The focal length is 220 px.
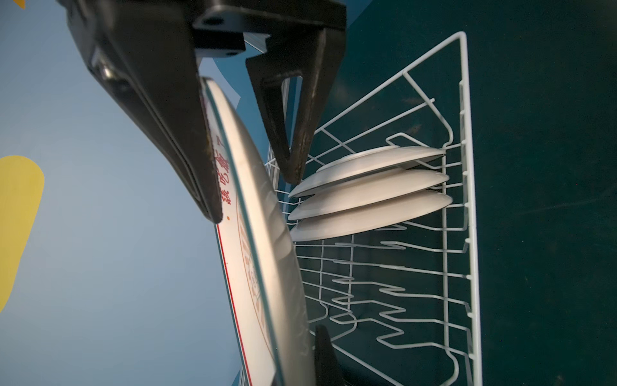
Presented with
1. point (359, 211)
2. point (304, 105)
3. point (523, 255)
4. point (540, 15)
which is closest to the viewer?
point (304, 105)

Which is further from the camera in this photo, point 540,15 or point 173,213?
point 173,213

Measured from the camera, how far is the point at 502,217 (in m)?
0.233

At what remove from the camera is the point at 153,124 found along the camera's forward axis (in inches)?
3.01

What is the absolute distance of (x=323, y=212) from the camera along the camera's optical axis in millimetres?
204

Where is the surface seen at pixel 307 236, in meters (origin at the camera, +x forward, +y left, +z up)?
(0.218, -0.003, -0.020)

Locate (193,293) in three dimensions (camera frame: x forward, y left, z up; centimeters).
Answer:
(48.7, 25.0, -16.4)

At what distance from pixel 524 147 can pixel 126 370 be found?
2.286 feet

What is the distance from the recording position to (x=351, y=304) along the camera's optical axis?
36.6 cm

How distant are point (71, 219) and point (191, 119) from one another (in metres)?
0.499

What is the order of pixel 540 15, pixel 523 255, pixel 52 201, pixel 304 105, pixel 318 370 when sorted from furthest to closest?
pixel 52 201 → pixel 540 15 → pixel 523 255 → pixel 304 105 → pixel 318 370

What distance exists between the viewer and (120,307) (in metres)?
0.415

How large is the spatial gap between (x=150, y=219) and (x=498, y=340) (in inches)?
22.96

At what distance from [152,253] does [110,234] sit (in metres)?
0.079

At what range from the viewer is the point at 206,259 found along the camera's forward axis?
20.04 inches

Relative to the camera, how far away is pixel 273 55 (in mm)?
112

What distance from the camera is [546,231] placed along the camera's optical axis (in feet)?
0.673

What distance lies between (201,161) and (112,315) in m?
0.505

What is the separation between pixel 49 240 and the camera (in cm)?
37.0

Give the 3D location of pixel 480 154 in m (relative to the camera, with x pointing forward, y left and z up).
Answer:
(0.261, -0.214, 0.069)

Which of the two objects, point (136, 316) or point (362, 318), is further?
point (136, 316)

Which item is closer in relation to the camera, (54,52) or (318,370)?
(318,370)

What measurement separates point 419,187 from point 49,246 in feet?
1.880
